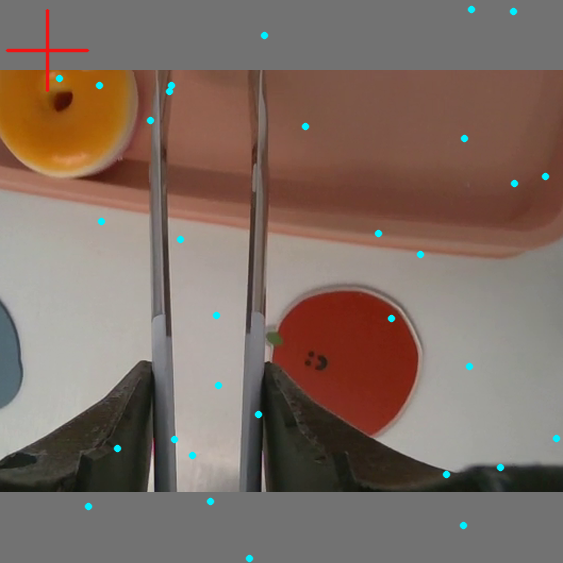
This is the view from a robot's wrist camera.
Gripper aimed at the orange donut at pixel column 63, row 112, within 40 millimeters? no
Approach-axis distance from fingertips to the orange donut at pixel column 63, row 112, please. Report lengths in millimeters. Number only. 124
